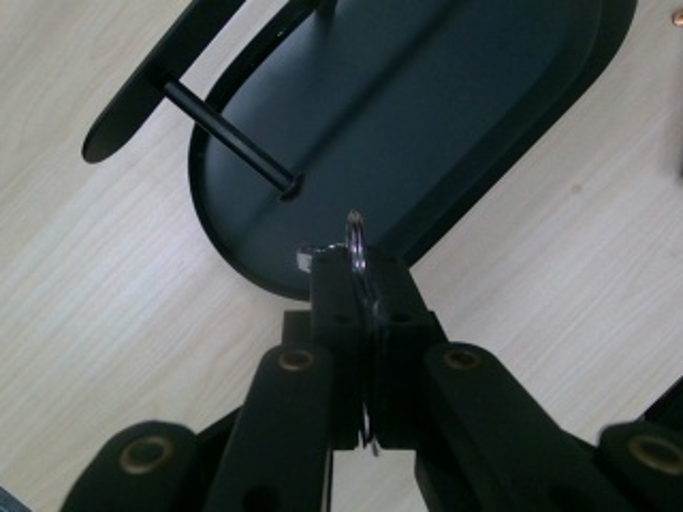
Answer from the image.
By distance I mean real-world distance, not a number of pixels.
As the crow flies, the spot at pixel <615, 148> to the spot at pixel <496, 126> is 8.2 cm.
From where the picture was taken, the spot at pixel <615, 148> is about 31.1 cm away.
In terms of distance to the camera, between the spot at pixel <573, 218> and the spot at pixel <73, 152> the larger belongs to the spot at pixel <573, 218>.
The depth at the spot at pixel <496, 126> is 29.9 cm.
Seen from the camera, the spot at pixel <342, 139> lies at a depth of 28.8 cm.
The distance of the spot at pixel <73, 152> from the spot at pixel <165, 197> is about 6.1 cm.
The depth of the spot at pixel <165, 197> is 28.0 cm.
